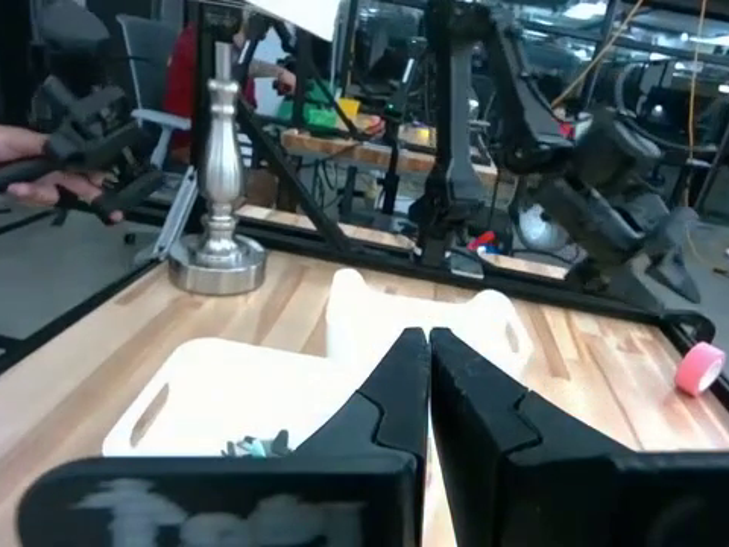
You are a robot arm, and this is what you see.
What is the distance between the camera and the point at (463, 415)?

Roughly 7.6 cm.

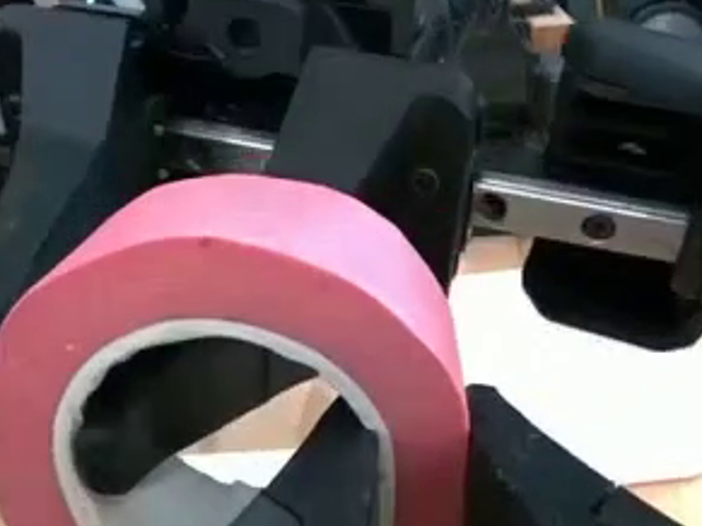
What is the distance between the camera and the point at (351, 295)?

Roughly 8.8 cm.

